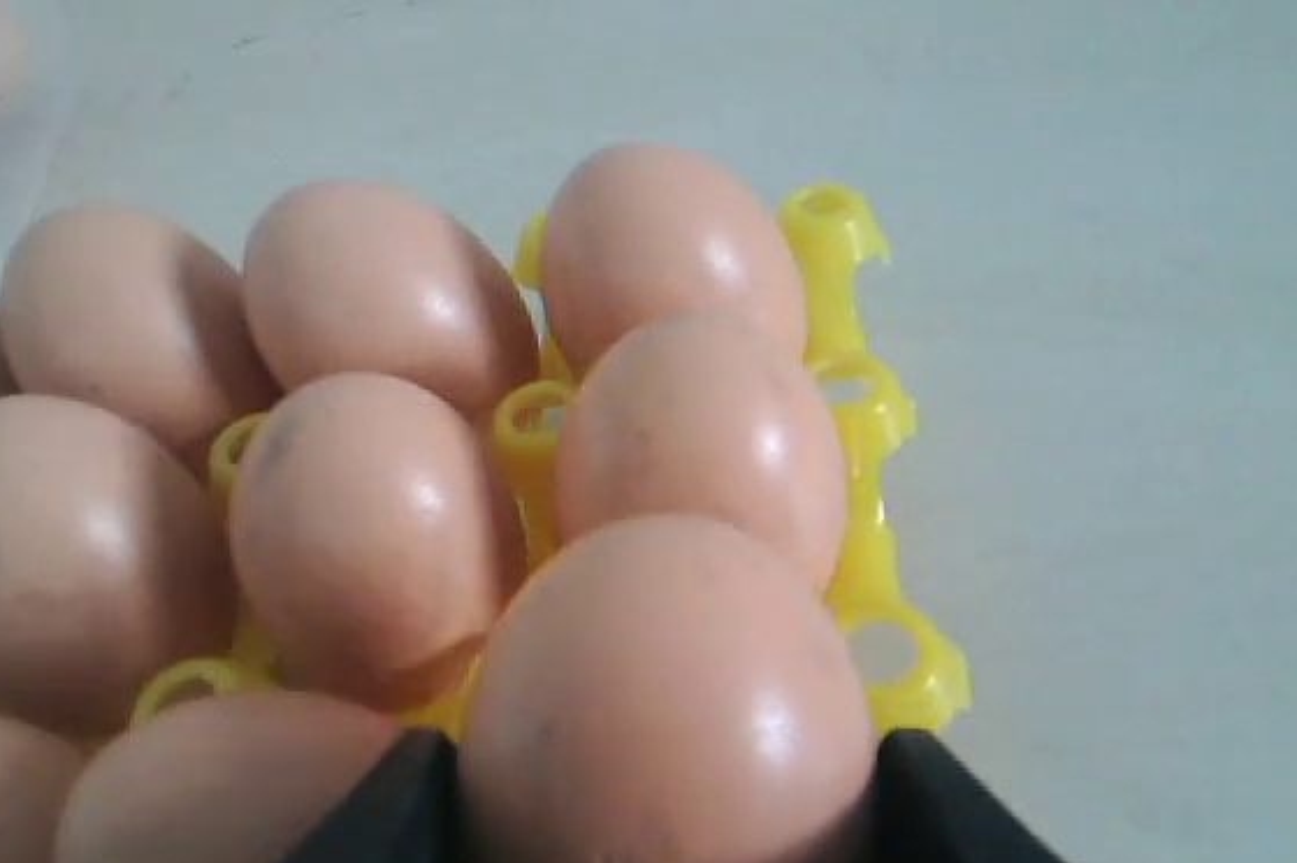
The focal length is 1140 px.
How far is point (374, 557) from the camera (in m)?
0.144
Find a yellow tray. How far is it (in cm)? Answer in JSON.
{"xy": [868, 571], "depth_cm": 16.3}
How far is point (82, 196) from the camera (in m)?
0.319
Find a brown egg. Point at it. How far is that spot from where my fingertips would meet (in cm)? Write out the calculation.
Where the fingertips would meet: pixel (668, 810), depth ≈ 12.0 cm
Brown egg: pixel (667, 676), depth ≈ 9.9 cm
Ahead = object depth - fingertip depth = 9.9 - 12.0 = -2.1 cm
Right of the fingertips ≈ 0.0 cm
Down from the fingertips ≈ -1.7 cm
Distance = √(ahead² + right² + down²) = √((-2.1)² + 0.0² + (-1.7)²) = 2.7 cm
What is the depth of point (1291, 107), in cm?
26.4
